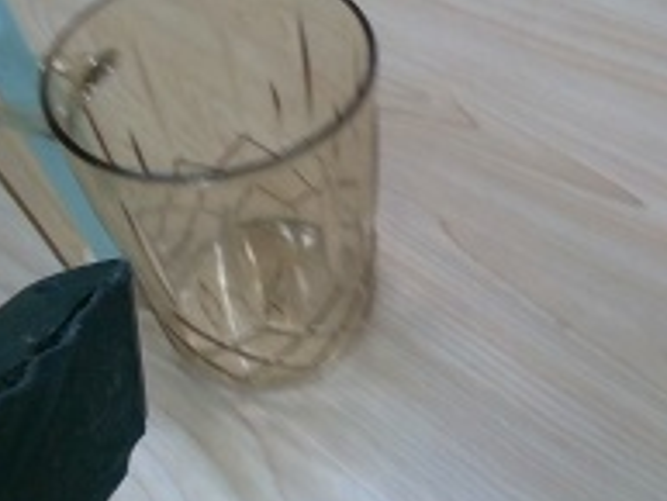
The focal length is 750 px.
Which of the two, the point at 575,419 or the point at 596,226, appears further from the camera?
the point at 596,226

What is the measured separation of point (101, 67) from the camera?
0.195m

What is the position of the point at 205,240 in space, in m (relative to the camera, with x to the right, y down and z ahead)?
(-0.029, -0.003, 0.180)

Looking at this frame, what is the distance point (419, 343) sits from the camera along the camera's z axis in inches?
9.62

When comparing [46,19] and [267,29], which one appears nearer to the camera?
[267,29]

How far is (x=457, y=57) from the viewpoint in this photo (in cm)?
33.0

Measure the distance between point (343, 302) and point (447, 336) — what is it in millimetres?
42

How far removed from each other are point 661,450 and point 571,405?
0.095 feet

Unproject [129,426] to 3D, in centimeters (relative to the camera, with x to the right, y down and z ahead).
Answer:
(-2.4, 2.1, 9.2)

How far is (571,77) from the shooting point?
31.7cm

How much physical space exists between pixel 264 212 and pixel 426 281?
0.097m

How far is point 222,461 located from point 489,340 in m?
0.091

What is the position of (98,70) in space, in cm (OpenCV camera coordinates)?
(-5.8, -4.5, 19.5)

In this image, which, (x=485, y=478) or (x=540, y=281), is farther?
(x=540, y=281)

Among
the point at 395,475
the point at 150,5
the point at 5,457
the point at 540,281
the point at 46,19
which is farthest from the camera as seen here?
the point at 46,19

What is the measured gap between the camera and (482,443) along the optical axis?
8.72 inches

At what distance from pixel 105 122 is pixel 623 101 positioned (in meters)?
0.211

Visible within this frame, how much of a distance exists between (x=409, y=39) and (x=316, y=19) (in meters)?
0.143

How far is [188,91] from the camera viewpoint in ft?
0.709

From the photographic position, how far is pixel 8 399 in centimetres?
6.8

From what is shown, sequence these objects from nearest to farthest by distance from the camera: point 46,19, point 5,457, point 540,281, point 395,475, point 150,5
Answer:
point 5,457 < point 150,5 < point 395,475 < point 540,281 < point 46,19

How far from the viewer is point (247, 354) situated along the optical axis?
221 mm

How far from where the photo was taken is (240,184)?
0.164 meters
